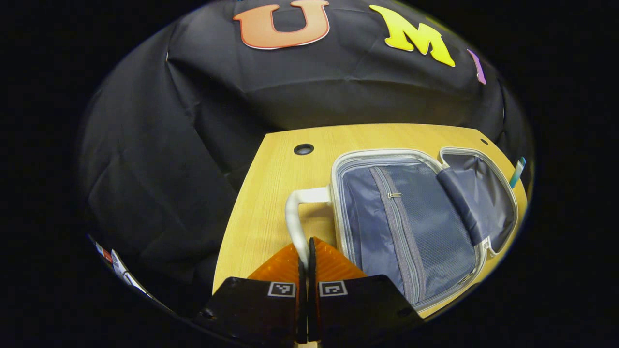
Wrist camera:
Q1. Need the camera-distance difference: the spot at pixel (278, 93) minus the spot at pixel (336, 195). Reply in plain English.
A1. The depth gap between the spot at pixel (336, 195) and the farther spot at pixel (278, 93) is 7.3 inches.

Q2. Is the spot at pixel (221, 279) nearer the camera than the spot at pixel (396, 107), or is it the reverse? Reply in plain English.
A2. Comparing the spot at pixel (221, 279) with the spot at pixel (396, 107), the nearer to the camera is the spot at pixel (221, 279).

Q3. Range to the spot at pixel (226, 121)? Reply in plain English.
A3. From the lens, the spot at pixel (226, 121) is about 15.9 inches away.

Q4. Which sits further from the lens, the spot at pixel (293, 278) or the spot at pixel (322, 249)? Reply in plain English.
A4. Ranking the spot at pixel (322, 249) and the spot at pixel (293, 278) by depth, the farther comes out as the spot at pixel (322, 249).

Q5. how far is it the spot at pixel (336, 195) to the spot at pixel (322, 249)
Reply in plain English.
A5. distance from the spot at pixel (336, 195) to the spot at pixel (322, 249) is roughly 3.2 inches

